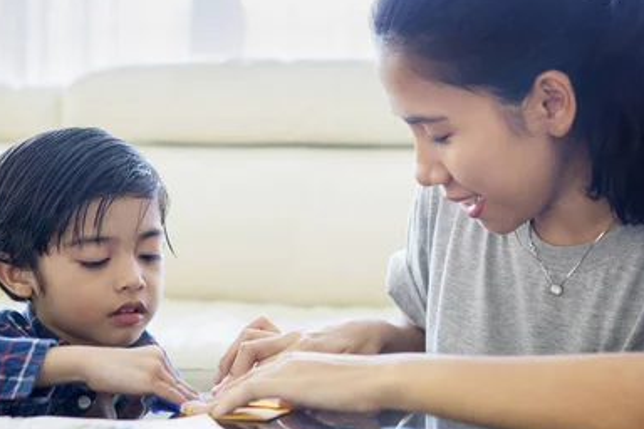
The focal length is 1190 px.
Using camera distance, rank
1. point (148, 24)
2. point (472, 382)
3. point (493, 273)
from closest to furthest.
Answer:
point (472, 382) → point (493, 273) → point (148, 24)

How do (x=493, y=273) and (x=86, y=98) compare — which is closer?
(x=493, y=273)

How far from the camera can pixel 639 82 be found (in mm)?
1086

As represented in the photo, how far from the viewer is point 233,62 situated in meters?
2.82

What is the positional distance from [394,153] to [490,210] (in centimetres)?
157

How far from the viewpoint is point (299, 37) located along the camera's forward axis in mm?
3316

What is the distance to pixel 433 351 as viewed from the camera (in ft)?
4.29

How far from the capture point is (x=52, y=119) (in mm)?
2889

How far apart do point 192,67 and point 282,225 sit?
0.48 meters

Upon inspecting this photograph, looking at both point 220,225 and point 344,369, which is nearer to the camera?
point 344,369

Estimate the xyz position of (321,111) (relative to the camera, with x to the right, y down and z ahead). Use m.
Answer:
(0.00, -0.24, 2.75)

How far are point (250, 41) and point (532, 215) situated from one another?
2.27m

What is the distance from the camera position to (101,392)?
1153 millimetres

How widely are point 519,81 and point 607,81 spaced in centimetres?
9

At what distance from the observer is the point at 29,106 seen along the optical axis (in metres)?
2.89

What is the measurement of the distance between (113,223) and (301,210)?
1351mm

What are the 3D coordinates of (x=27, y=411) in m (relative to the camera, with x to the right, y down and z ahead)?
(-0.28, 0.19, 1.12)

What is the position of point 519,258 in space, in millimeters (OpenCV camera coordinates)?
(207, 47, 1255)

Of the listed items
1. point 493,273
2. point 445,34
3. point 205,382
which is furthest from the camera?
point 205,382

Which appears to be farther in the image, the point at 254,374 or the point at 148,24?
the point at 148,24

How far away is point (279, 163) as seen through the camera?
8.84ft

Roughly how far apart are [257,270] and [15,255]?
128 cm

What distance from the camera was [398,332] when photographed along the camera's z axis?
4.38 feet
